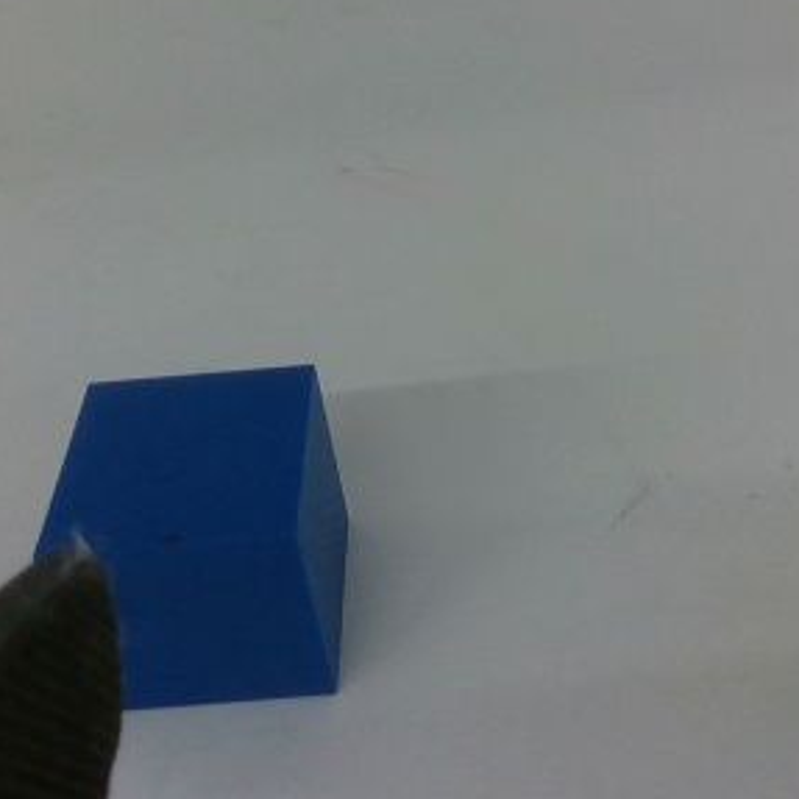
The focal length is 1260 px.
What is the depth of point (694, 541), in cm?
29.6
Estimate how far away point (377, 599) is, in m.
0.293
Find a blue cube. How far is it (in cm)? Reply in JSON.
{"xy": [199, 496], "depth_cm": 25.2}
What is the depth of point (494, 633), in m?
0.282
